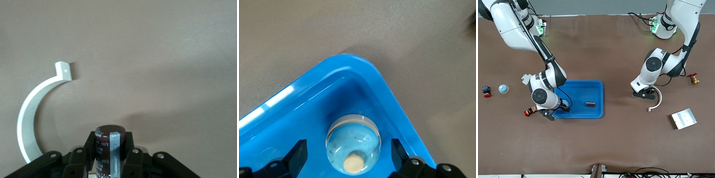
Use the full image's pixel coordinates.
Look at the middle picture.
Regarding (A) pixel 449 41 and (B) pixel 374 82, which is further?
(A) pixel 449 41

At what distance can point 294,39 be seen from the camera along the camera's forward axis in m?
0.145

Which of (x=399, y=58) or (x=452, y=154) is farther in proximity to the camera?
(x=452, y=154)

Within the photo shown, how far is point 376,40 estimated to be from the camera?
147 millimetres

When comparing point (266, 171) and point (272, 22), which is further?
point (272, 22)

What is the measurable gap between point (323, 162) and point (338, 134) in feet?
0.222

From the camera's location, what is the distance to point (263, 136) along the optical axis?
172mm

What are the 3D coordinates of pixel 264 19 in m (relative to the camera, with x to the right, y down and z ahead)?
(-0.093, -0.069, 0.139)

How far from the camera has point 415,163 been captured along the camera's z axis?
0.102 m

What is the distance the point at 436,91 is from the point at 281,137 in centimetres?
19.1

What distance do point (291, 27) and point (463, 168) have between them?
0.274 meters

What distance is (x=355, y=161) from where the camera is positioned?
0.443 ft

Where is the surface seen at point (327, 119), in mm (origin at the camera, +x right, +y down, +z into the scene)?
(-36, 35, 168)

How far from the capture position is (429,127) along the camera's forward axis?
17.6 cm

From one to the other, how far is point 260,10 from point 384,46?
126mm

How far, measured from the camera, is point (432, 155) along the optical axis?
18.7 cm

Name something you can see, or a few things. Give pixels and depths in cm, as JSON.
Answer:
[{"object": "blue bell", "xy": [353, 145], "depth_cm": 13.8}, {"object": "blue tray", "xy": [361, 68], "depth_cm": 12.1}]

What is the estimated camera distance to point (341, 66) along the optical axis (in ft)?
0.394
